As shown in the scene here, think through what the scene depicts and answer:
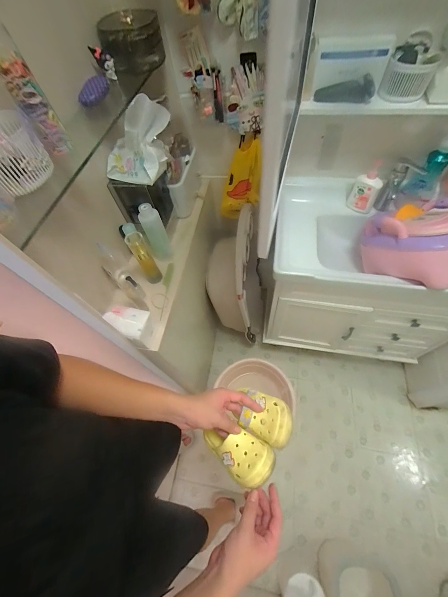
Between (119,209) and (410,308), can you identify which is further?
(410,308)

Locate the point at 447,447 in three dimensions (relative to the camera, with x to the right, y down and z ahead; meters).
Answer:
(1.078, 0.718, 1.193)

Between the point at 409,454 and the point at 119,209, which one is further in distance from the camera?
the point at 409,454

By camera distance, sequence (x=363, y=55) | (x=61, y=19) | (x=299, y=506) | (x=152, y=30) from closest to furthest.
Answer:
1. (x=61, y=19)
2. (x=152, y=30)
3. (x=363, y=55)
4. (x=299, y=506)

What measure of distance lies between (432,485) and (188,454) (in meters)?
1.140

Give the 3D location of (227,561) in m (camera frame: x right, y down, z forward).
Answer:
(0.006, 0.378, 0.356)

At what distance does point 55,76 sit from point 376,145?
98.3cm

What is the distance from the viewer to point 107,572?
0.369 meters

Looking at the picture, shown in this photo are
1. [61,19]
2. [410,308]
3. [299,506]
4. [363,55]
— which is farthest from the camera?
[299,506]

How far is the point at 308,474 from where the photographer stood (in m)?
1.201

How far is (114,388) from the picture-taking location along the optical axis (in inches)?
16.84

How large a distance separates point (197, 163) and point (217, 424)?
92.9 centimetres

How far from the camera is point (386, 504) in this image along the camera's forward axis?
110.4 centimetres

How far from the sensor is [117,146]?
700 mm

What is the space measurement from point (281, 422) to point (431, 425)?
51.23 inches

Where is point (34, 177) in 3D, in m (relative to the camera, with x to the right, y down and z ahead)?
(-0.322, -0.205, 0.421)

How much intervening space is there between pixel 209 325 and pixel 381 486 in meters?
1.137

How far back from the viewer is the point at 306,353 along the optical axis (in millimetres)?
1465

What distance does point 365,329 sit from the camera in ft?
3.496

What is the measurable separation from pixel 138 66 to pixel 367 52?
0.601 meters

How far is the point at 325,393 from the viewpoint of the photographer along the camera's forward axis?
1.341 m

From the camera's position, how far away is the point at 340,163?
0.932 metres

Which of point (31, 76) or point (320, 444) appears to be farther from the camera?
point (320, 444)
